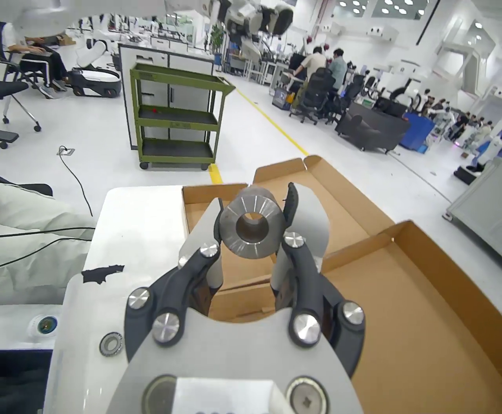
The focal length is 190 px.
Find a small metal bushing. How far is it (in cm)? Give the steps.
Location: (251, 239)
Opposite edges: (230, 250), (276, 202)
Apparent size = √((276 - 230)² + (250 - 202)²) = 66 px
True size ≈ 3.9 cm
Distance = focal length × true size / apparent size = 190 × 3.9 / 66 = 11.2 cm
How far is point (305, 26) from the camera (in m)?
5.095
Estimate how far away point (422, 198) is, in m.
2.344
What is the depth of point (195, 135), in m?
1.781
